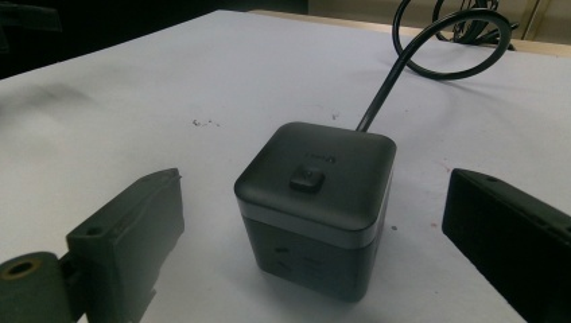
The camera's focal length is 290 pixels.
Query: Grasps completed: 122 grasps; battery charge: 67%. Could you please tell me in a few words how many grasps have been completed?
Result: 122 grasps
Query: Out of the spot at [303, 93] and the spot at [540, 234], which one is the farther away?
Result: the spot at [303, 93]
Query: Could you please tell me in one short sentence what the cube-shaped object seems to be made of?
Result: It seems to be made of plastic.
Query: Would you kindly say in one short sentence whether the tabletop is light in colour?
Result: Yes, the tabletop is light in colour.
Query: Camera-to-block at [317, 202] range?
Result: 110mm
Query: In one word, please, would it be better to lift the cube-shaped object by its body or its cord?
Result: Body
